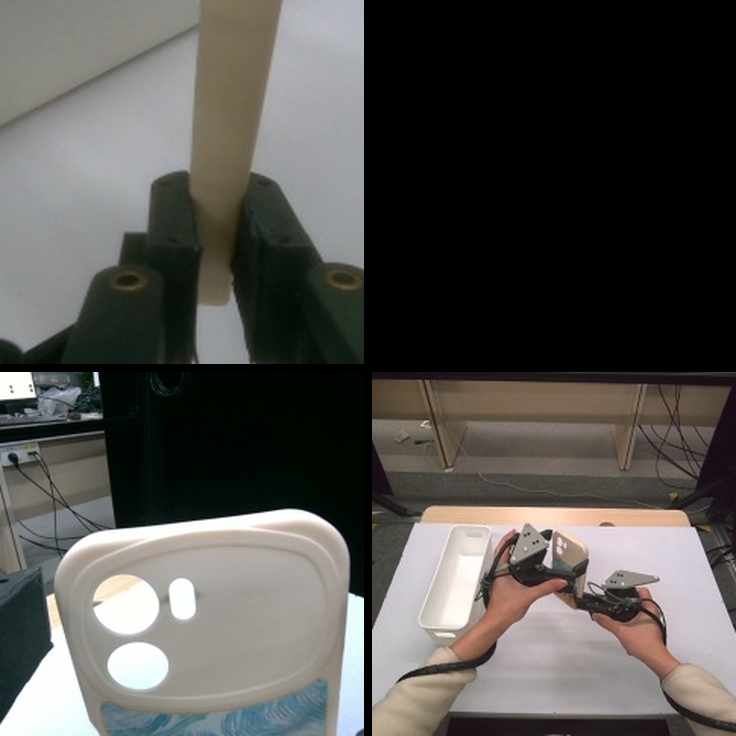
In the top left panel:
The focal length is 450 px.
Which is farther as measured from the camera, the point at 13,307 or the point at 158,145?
the point at 158,145

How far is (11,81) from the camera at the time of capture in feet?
0.906

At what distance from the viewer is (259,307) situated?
0.078m

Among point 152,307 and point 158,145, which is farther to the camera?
point 158,145

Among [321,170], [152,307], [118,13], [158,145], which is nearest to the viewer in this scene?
[152,307]

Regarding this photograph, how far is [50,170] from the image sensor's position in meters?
0.264

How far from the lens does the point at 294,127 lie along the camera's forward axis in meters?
0.269

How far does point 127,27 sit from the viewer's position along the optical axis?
12.14 inches

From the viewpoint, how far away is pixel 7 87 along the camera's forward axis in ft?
0.908

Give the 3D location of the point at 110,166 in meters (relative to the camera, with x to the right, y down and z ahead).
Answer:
(-0.042, -0.009, 0.262)

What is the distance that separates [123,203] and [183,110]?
0.081 metres

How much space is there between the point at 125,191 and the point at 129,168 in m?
0.017

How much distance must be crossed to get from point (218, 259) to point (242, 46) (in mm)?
45

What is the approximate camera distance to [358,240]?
0.213 metres

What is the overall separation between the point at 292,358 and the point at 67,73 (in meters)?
0.261

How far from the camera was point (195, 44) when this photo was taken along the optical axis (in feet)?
1.114

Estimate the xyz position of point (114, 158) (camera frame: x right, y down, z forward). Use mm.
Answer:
(-40, -14, 266)

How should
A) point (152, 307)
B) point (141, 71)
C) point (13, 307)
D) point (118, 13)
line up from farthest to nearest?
point (141, 71)
point (118, 13)
point (13, 307)
point (152, 307)

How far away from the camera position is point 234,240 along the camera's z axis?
3.72 inches

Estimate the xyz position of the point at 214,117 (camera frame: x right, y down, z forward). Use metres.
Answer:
(0.006, -0.012, 0.080)

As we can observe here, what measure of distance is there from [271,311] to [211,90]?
1.55 inches

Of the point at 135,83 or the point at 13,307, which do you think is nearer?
the point at 13,307

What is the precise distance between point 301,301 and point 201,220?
1.04 inches
